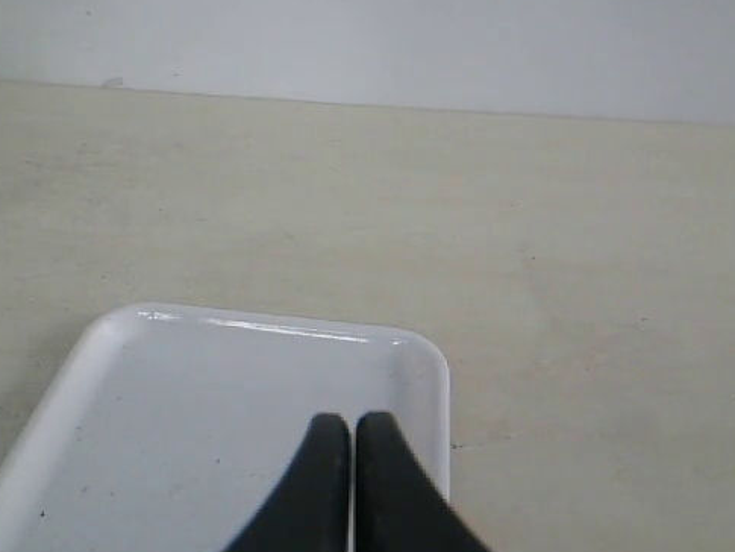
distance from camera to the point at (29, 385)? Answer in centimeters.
roughly 37.9 centimeters

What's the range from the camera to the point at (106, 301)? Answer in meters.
roughly 0.435 meters

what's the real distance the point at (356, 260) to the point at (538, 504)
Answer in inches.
roughly 7.8 inches

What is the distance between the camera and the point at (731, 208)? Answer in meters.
roughly 0.559 meters

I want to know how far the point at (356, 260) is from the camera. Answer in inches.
roughly 18.9 inches

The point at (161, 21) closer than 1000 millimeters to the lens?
yes

